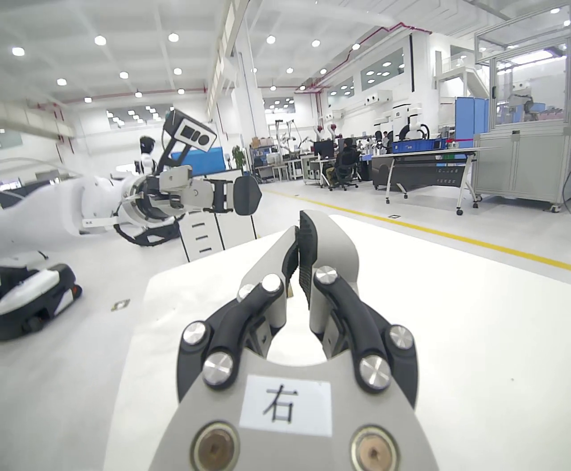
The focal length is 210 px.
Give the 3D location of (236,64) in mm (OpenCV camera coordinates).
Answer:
(-1043, -3285, 4367)

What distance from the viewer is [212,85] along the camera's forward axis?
5.561m

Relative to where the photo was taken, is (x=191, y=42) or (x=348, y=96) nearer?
(x=191, y=42)

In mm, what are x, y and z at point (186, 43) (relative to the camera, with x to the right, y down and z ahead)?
(-2091, -3724, 4269)

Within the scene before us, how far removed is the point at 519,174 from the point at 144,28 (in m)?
6.066

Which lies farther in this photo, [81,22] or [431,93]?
[431,93]

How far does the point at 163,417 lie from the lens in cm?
21.3

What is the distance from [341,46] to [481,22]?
2.908 meters

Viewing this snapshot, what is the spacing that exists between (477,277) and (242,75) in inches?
211.05

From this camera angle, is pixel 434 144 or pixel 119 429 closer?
pixel 119 429

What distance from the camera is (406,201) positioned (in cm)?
312.6

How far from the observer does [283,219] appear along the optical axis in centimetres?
324.4

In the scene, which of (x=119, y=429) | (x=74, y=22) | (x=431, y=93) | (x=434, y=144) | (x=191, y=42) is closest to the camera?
(x=119, y=429)

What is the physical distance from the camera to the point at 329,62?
5.787 metres

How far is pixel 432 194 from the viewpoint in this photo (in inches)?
127.83

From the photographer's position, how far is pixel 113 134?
5.491 meters

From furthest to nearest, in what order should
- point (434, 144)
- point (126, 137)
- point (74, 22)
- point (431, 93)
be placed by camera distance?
1. point (126, 137)
2. point (431, 93)
3. point (74, 22)
4. point (434, 144)

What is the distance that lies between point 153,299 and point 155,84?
7151mm

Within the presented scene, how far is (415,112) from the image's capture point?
3468 millimetres

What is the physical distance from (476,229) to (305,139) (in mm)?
4622

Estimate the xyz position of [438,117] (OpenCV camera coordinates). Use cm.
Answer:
(374.0, -257.2, 510.7)

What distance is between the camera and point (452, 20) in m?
3.874

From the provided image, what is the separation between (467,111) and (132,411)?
6902 millimetres
